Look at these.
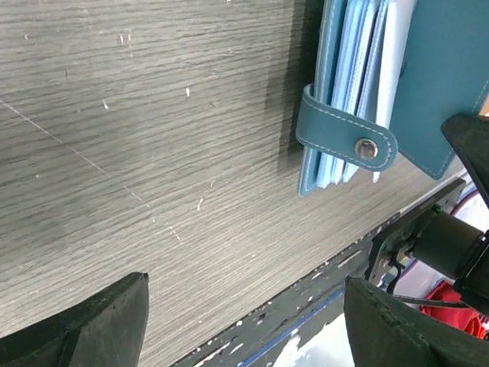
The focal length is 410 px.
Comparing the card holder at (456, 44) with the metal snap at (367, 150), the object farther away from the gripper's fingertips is the card holder.
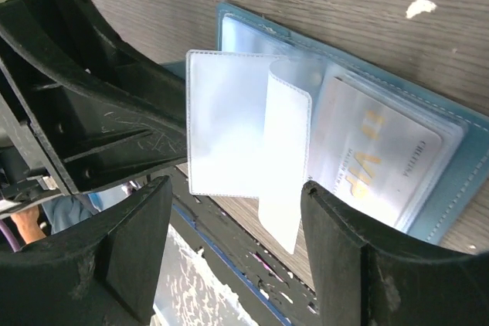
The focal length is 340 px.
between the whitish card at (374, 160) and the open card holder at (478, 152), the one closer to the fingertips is the whitish card.
